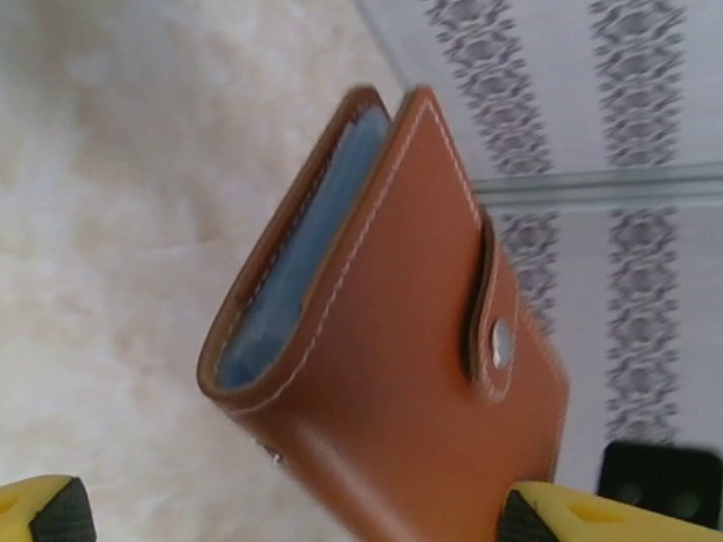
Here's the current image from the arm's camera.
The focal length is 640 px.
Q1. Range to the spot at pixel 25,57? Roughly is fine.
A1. 9 inches

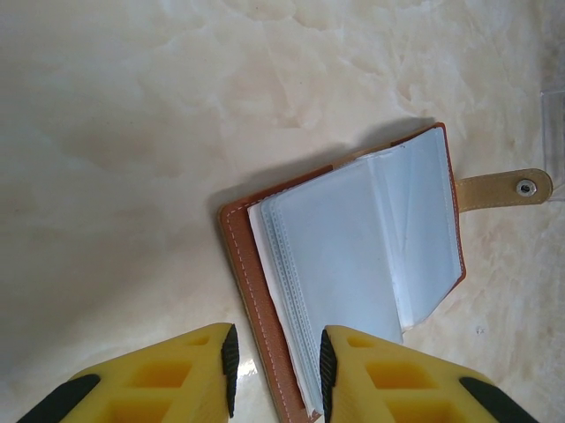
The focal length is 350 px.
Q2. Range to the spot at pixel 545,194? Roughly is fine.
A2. 7 inches

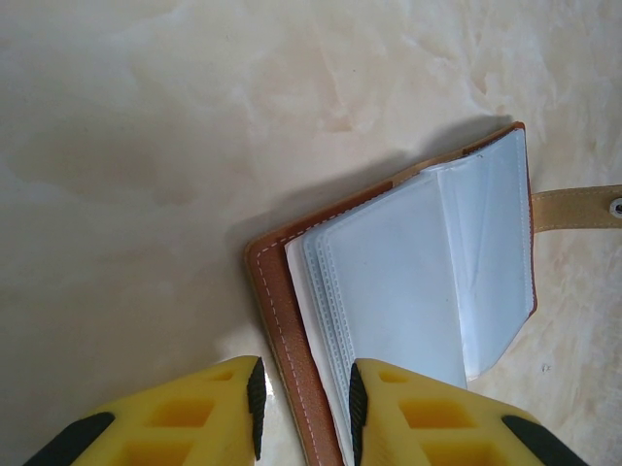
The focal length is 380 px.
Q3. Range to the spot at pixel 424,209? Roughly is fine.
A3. 5 inches

